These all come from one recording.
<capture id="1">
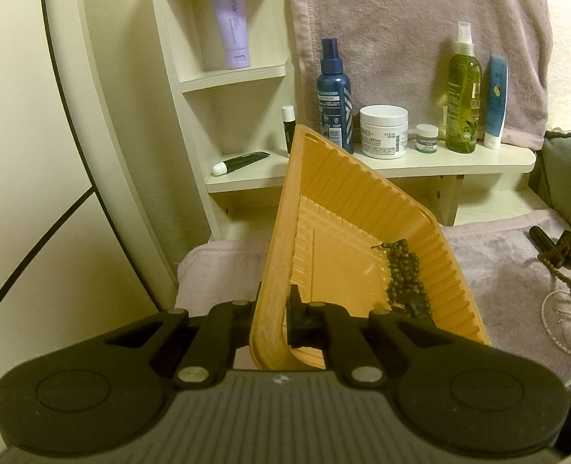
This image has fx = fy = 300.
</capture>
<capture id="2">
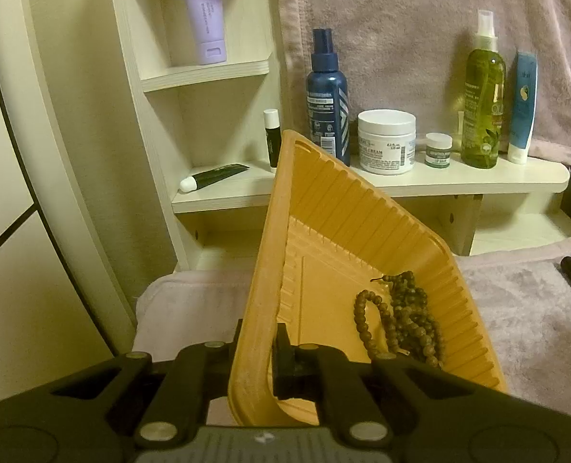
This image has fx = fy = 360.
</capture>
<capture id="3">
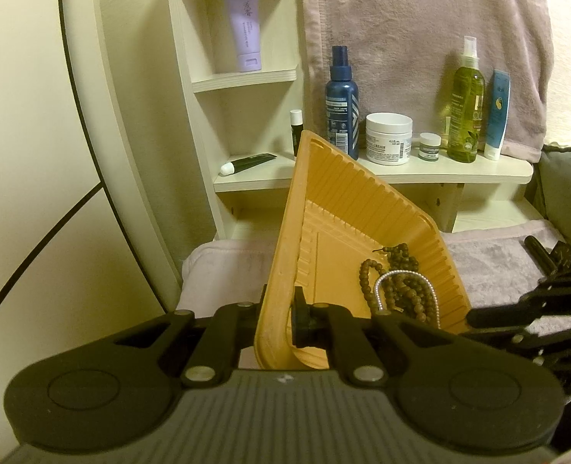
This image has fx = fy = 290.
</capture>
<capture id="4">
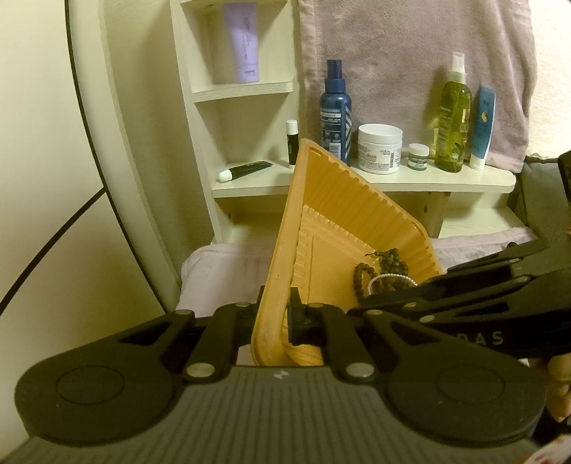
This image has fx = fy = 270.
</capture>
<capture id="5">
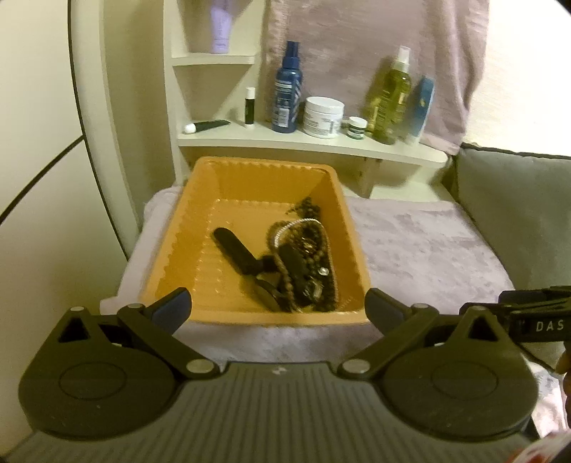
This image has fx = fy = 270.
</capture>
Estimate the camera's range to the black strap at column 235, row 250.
32.1 cm.
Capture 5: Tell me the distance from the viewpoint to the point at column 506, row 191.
34.9 cm.
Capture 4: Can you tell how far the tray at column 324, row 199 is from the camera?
31.9 cm.
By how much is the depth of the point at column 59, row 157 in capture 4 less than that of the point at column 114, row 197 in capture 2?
17.4 cm.
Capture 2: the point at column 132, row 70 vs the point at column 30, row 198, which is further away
The point at column 30, row 198.
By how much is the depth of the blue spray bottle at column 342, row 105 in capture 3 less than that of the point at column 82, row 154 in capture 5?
8.0 cm.
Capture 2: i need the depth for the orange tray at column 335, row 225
33.3 cm.
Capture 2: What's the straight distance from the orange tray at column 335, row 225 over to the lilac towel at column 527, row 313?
22.2 cm.
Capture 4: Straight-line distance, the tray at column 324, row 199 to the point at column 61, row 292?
38.8 cm.
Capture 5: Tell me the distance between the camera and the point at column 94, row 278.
47.0 cm.
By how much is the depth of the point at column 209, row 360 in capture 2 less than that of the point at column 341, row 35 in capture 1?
21.2 cm.
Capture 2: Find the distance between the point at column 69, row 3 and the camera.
30.3 cm.
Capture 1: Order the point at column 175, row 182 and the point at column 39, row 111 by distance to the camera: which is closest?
The point at column 39, row 111.
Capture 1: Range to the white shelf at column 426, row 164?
33.0 cm.
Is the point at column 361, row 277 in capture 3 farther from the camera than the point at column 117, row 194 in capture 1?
No.
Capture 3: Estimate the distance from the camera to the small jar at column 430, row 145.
33.8 cm.
